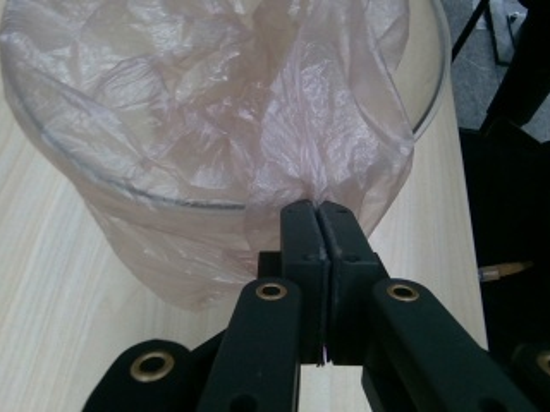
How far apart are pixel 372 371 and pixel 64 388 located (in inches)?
8.92

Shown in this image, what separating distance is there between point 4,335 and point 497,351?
1.268 feet

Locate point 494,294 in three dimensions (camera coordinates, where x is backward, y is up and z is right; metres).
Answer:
(-0.358, -0.086, 0.214)

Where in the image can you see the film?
(200,129)

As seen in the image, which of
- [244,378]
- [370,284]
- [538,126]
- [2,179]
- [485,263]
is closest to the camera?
[244,378]

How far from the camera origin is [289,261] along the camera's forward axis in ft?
0.27

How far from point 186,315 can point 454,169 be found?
0.23 meters

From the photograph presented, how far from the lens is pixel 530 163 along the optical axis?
408 mm

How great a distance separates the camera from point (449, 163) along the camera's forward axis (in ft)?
0.99

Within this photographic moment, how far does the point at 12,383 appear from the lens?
227mm

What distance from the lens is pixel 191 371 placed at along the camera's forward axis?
56 millimetres

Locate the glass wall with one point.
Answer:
(433,95)

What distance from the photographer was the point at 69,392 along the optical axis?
227mm

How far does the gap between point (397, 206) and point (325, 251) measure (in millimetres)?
214

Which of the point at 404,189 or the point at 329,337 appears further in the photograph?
the point at 404,189

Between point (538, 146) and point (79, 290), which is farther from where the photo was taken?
point (538, 146)

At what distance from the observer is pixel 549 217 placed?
34.8 centimetres

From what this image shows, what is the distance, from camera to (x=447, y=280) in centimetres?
26.2

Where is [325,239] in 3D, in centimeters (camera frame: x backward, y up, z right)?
(-9.2, -0.8, 1.3)
